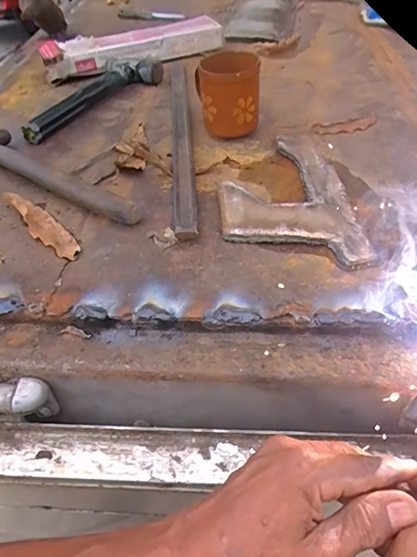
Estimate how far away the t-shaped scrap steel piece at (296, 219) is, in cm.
44.9
